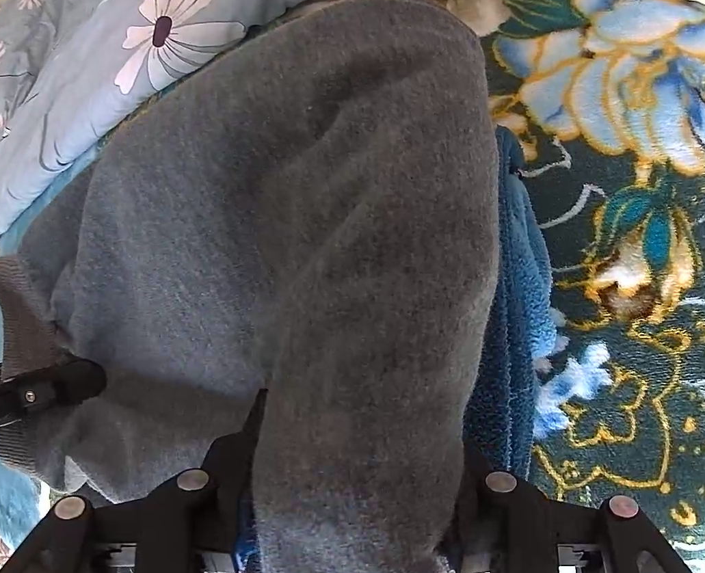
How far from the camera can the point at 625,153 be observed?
181mm

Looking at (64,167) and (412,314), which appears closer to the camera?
(412,314)

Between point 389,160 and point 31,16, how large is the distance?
1.574m

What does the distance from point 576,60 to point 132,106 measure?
47.7 centimetres

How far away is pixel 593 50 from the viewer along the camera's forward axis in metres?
0.199

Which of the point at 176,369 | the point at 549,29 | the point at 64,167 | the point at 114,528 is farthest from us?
the point at 64,167

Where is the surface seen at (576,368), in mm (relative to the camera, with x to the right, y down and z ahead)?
(105, 38, 175)

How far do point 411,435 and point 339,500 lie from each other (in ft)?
0.059

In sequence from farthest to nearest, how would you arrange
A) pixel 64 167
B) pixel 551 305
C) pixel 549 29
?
1. pixel 64 167
2. pixel 549 29
3. pixel 551 305

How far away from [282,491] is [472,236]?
0.208ft

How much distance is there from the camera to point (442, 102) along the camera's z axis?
9.1 centimetres

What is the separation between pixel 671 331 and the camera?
153mm

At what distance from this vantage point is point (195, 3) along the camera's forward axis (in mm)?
349

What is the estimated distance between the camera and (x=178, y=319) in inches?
5.74

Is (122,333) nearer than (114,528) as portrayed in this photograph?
No

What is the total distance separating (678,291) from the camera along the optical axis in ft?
0.508

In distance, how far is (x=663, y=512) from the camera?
0.436ft

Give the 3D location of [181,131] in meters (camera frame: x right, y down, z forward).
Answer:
(-0.058, -0.053, 0.127)

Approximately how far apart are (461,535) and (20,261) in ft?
0.733

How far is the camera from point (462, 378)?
0.270ft

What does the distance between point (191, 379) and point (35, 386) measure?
0.087 metres

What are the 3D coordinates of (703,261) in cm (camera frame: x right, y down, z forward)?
(17.0, -1.2, 15.0)

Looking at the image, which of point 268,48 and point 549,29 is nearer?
point 268,48
